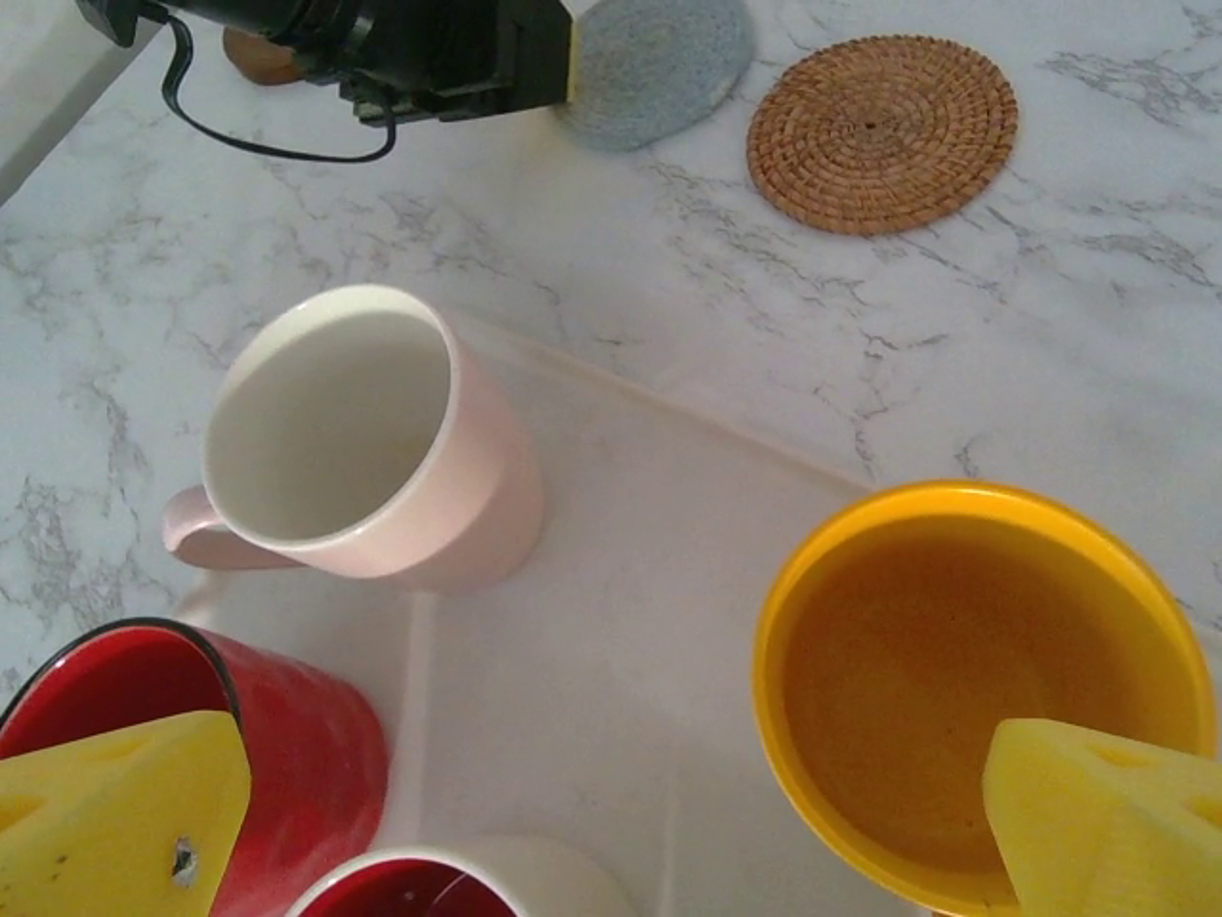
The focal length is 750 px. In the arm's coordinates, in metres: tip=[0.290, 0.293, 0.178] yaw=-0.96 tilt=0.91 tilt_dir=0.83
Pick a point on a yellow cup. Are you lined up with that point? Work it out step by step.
Yellow cup: pixel (955, 688)
Going straight down, the gripper lands at: (754, 799)
Error right in the picture ≈ 0.062 m
Error up in the picture ≈ 0.030 m
Picture right, in the arm's axes = (cos(yaw), sin(yaw)) = (cos(-0.96), sin(-0.96)) = (0.574, -0.819)
Picture up, in the arm's axes = (-sin(yaw), cos(yaw)) = (0.819, 0.574)
Move = error right × picture right + error up × picture up = 0.062 × (0.574, -0.819) + 0.030 × (0.819, 0.574) = (0.060, -0.034) m
New position = tip + move = (0.290, 0.293) + (0.060, -0.034) = (0.350, 0.259) m
Distance to move = √(0.060² + (-0.034)²) = 0.069 m
Lined up (within 0.02 m)? 0.069 ≥ 0.02, so no
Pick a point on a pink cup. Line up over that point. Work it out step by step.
Pink cup: pixel (363, 449)
Going straight down, the gripper lands at: (754, 799)
Error right in the picture ≈ -0.121 m
Error up in the picture ≈ 0.111 m
Picture right, in the arm's axes = (cos(yaw), sin(yaw)) = (cos(-0.96), sin(-0.96)) = (0.574, -0.819)
Picture up, in the arm's axes = (-sin(yaw), cos(yaw)) = (0.819, 0.574)
Move = error right × picture right + error up × picture up = -0.121 × (0.574, -0.819) + 0.111 × (0.819, 0.574) = (0.021, 0.163) m
New position = tip + move = (0.290, 0.293) + (0.021, 0.163) = (0.311, 0.456) m
Distance to move = √(0.021² + 0.163²) = 0.164 m
Lined up before the move (within 0.02 m)? 0.164 ≥ 0.02, so no
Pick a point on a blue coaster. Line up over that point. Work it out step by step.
Blue coaster: pixel (659, 58)
Going straight down, the gripper lands at: (754, 799)
Error right in the picture ≈ -0.020 m
Error up in the picture ≈ 0.331 m
Picture right, in the arm's axes = (cos(yaw), sin(yaw)) = (cos(-0.96), sin(-0.96)) = (0.574, -0.819)
Picture up, in the arm's axes = (-sin(yaw), cos(yaw)) = (0.819, 0.574)
Move = error right × picture right + error up × picture up = -0.020 × (0.574, -0.819) + 0.331 × (0.819, 0.574) = (0.260, 0.206) m
New position = tip + move = (0.290, 0.293) + (0.260, 0.206) = (0.550, 0.499) m
Distance to move = √(0.260² + 0.206²) = 0.332 m
Lined up before the move (within 0.02 m)? 0.332 ≥ 0.02, so no
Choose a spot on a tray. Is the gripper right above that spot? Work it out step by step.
Tray: pixel (631, 612)
Going straight down, the gripper lands at: (754, 799)
Error right in the picture ≈ -0.039 m
Error up in the picture ≈ 0.061 m
Picture right, in the arm's axes = (cos(yaw), sin(yaw)) = (cos(-0.96), sin(-0.96)) = (0.574, -0.819)
Picture up, in the arm's axes = (-sin(yaw), cos(yaw)) = (0.819, 0.574)
Move = error right × picture right + error up × picture up = -0.039 × (0.574, -0.819) + 0.061 × (0.819, 0.574) = (0.028, 0.067) m
New position = tip + move = (0.290, 0.293) + (0.028, 0.067) = (0.318, 0.360) m
Distance to move = √(0.028² + 0.067²) = 0.073 m
Lined up (within 0.02 m)? 0.073 ≥ 0.02, so no
